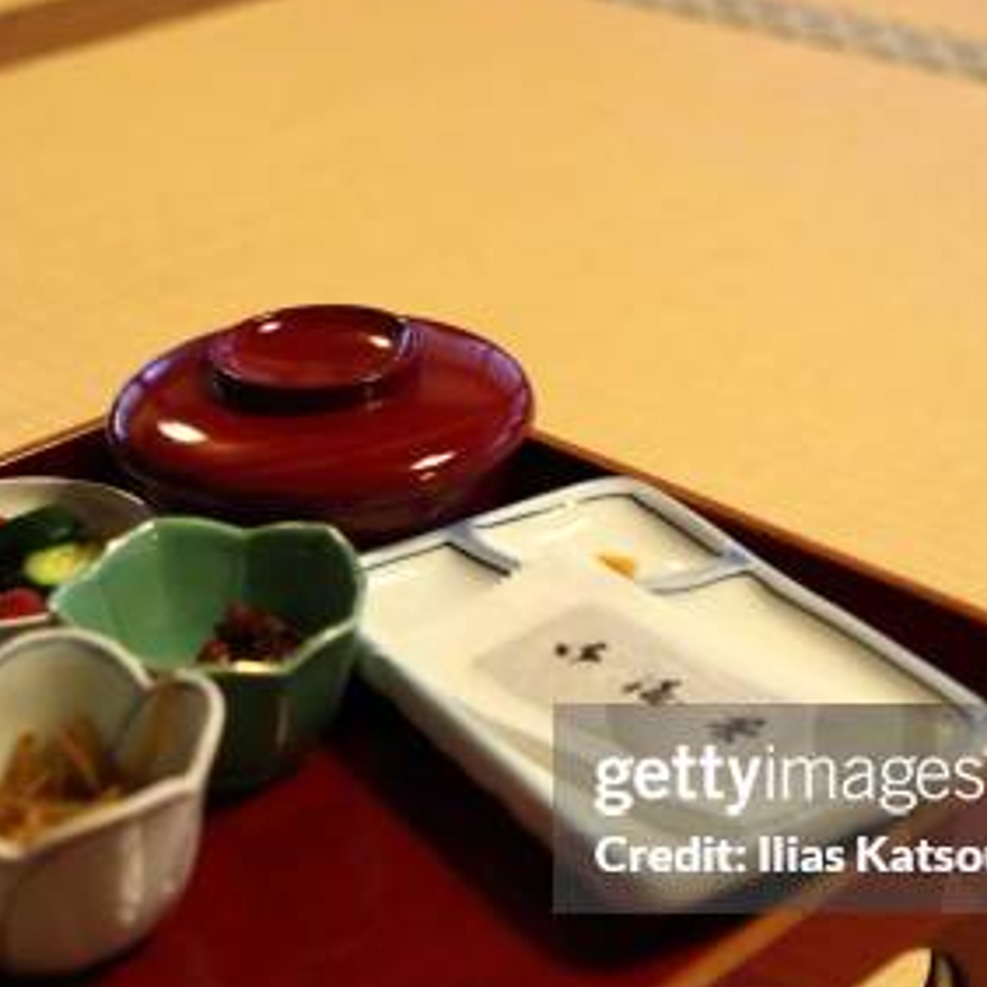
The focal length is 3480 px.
range to point (22, 736) (cm): 95
the red lacquer bowl at (323, 421) depth from viewpoint (cm): 108
the green flower-shaped dish at (194, 600) camera range (cm): 103
the small white dish at (656, 603) camera depth (cm): 103
